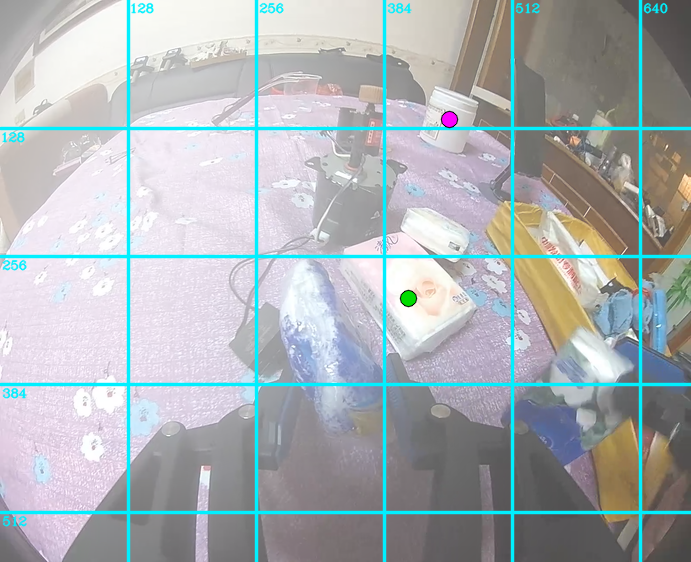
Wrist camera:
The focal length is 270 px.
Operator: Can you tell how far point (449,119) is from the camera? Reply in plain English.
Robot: The z-distance from the camera to point (449,119) is 35 centimetres.
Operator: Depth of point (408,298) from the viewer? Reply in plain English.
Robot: From the viewpoint of this photo, point (408,298) is 14 centimetres away.
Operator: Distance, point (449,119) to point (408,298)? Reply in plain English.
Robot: In the real scene, point (449,119) and point (408,298) are separated by 38 centimetres, point to point.
